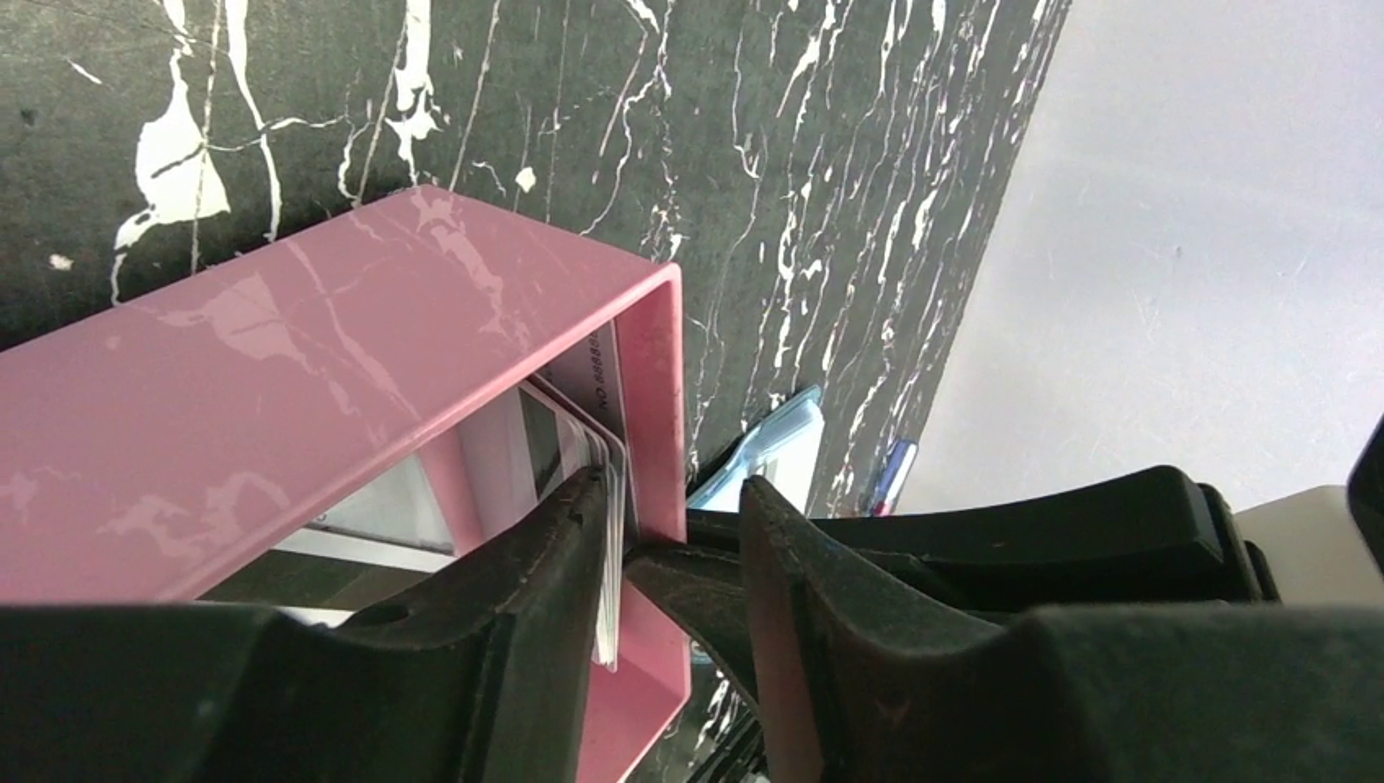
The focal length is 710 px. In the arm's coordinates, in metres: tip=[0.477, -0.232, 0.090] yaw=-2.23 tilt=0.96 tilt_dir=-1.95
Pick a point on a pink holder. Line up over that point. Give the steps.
Pink holder: pixel (214, 406)
Where the gripper would land: (624, 459)
Gap right in the image ≈ -0.063 m
Gap up in the image ≈ 0.046 m
Image right, in the arm's axes = (cos(yaw), sin(yaw)) = (cos(-2.23), sin(-2.23)) = (-0.612, -0.790)
Image up, in the arm's axes = (-sin(yaw), cos(yaw)) = (0.790, -0.612)
Move = gap right * image right + gap up * image up = -0.063 * (-0.612, -0.790) + 0.046 * (0.790, -0.612) = (0.075, 0.022) m
Goal = tip + move = (0.477, -0.232) + (0.075, 0.022) = (0.552, -0.210) m
Distance to move = sqrt(0.075^2 + 0.022^2) = 0.078 m
Lined up already (within 0.02 m)? 0.078 >= 0.02, so no
